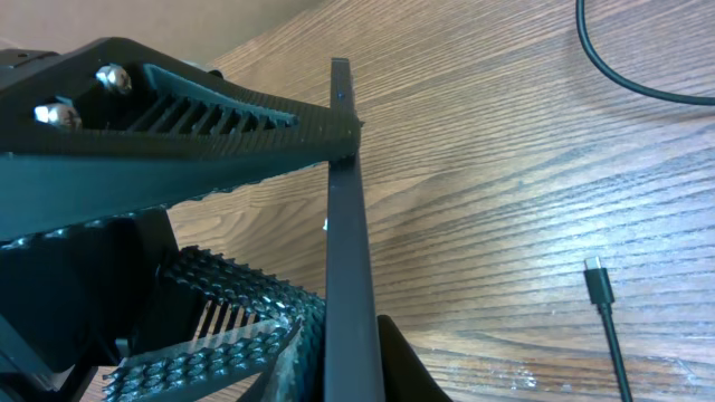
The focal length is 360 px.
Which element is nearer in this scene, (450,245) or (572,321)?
(572,321)

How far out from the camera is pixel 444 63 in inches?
12.53

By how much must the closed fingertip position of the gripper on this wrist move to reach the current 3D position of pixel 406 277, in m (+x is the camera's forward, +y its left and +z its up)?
(0.188, -0.041, -0.026)

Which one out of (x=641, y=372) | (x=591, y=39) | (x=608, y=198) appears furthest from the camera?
(x=591, y=39)

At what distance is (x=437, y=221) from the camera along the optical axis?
0.924 ft

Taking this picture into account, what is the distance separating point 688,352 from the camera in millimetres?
188

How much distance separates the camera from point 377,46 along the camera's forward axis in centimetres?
36.7

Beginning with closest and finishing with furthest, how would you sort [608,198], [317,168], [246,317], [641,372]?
[246,317] < [641,372] < [608,198] < [317,168]

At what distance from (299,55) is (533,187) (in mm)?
307

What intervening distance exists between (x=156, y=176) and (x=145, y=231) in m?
0.074

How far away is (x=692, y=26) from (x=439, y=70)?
165 mm

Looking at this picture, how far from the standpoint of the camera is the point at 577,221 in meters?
0.231

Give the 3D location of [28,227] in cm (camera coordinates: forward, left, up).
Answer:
(6.8, 6.1, -0.5)

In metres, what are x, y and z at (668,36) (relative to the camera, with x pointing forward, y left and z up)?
(0.232, -0.202, 0.105)

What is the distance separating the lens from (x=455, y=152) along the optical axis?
0.290 m

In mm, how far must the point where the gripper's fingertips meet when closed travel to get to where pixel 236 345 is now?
55

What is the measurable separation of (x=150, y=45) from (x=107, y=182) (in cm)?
59.0

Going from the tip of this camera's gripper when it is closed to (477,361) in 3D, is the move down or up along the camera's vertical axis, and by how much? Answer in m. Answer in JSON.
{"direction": "down", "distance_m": 0.073}

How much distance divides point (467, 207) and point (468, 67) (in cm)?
12.1

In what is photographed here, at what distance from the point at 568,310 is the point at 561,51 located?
7.25 inches

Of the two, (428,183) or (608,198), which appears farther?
(428,183)

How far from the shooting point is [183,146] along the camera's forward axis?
74mm

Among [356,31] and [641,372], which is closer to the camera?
[641,372]

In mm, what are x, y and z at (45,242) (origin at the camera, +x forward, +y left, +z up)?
(89, 77, -11)

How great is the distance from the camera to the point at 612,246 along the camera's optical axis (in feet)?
0.714

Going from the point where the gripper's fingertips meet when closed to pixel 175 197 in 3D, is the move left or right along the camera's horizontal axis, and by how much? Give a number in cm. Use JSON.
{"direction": "left", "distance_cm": 3.7}

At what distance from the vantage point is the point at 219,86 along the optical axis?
0.098 metres
